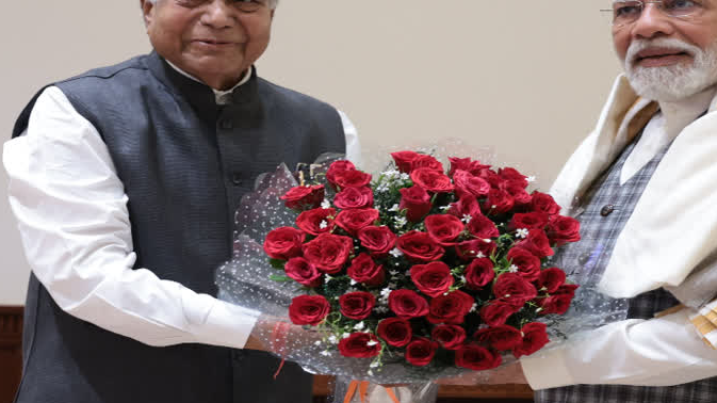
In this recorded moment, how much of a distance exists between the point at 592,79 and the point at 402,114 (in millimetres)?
637

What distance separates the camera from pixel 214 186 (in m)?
2.10

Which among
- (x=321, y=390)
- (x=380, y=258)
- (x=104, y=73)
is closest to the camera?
(x=380, y=258)

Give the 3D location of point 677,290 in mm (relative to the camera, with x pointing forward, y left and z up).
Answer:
(1832, -485, -135)

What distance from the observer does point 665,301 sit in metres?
1.92

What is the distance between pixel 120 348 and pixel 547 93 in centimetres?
226

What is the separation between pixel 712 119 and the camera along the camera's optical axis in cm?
184

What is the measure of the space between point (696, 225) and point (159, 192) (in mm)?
876

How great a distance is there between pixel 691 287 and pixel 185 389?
0.84 m

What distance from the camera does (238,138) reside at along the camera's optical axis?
84.8 inches

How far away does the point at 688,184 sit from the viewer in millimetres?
1827

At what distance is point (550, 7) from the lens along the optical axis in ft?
13.0

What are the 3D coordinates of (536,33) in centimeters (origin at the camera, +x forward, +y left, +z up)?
(397, -58, 55)

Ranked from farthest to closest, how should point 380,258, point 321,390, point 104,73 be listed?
point 321,390
point 104,73
point 380,258

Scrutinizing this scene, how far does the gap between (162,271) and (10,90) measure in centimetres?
207

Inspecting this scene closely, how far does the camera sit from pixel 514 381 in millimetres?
1930

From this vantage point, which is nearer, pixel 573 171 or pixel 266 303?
pixel 266 303

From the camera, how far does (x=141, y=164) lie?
2.04m

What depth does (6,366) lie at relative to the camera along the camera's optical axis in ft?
12.9

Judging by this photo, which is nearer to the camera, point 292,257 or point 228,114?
point 292,257

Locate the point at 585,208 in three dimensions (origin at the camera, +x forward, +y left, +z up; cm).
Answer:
(219, -41, -1)

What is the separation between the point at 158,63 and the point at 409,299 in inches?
28.4
